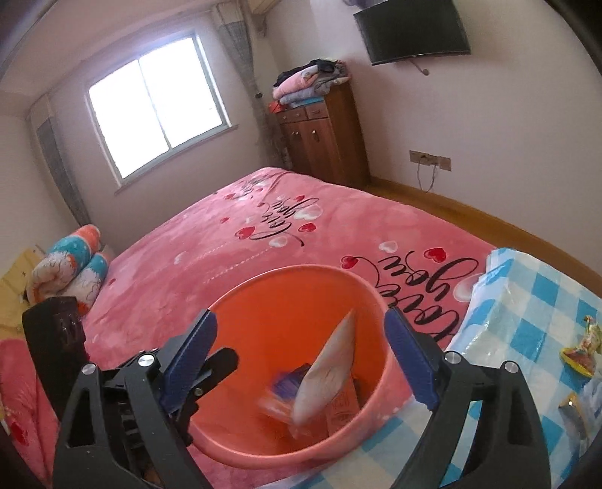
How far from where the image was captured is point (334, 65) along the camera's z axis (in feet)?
4.280

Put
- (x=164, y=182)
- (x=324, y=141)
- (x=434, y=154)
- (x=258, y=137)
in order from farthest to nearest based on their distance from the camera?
(x=258, y=137) → (x=164, y=182) → (x=324, y=141) → (x=434, y=154)

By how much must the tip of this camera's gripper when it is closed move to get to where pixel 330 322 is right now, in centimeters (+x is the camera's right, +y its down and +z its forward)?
(3.2, 5.3, 14.3)

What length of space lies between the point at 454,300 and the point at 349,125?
1.690 metres

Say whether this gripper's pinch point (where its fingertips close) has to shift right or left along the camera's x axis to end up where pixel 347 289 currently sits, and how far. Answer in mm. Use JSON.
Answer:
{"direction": "right", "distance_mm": 45}

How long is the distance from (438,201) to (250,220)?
132.5cm

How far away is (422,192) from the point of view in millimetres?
1553

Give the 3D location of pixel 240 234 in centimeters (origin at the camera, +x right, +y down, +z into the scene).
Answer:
(-24.1, -5.4, 86.7)

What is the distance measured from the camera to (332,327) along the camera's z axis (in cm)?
27.4

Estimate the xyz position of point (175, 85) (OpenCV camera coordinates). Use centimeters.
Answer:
(-139.9, -178.8, 176.6)

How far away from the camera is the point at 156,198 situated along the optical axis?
2080 millimetres

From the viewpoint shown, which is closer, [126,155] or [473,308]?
[473,308]

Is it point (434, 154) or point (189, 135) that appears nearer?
point (434, 154)

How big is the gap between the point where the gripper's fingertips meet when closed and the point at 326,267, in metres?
0.126

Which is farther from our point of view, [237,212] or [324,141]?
[324,141]

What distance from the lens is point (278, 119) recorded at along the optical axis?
2.165 metres

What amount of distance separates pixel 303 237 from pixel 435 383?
0.668m

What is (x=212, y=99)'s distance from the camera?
2.052 metres

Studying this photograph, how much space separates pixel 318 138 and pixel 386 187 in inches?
28.31

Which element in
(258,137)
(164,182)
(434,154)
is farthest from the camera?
(258,137)

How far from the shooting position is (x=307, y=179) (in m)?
1.128

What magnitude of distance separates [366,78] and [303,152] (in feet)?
3.264

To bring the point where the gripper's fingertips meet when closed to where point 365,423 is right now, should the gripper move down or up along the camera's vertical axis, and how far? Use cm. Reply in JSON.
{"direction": "down", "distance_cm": 8.4}

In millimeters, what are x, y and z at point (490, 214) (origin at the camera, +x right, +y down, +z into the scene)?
(1199, -219, 1110)

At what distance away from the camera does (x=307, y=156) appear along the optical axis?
2.126 metres

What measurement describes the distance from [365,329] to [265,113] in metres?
2.594

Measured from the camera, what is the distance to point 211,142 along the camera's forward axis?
2172 millimetres
